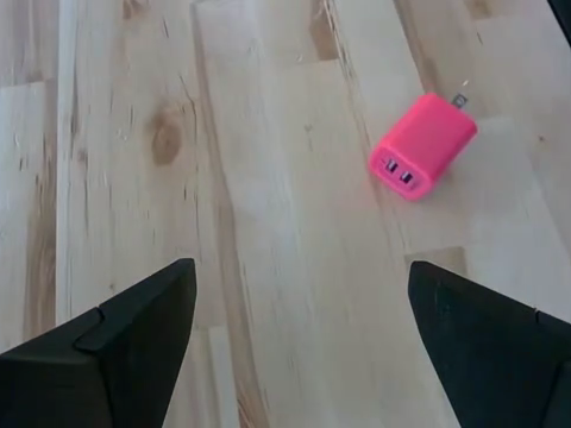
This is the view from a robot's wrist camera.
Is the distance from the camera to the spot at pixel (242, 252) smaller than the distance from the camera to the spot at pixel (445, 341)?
No.
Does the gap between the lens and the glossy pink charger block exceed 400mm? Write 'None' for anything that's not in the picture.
No.
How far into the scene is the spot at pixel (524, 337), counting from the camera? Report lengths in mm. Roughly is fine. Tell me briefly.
Depth: 67mm.
